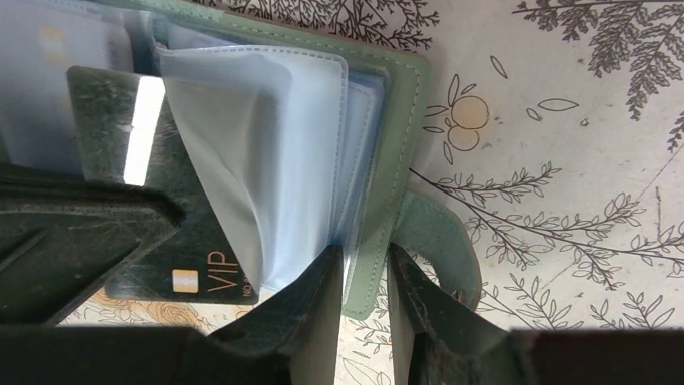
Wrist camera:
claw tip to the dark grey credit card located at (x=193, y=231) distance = 6.1cm
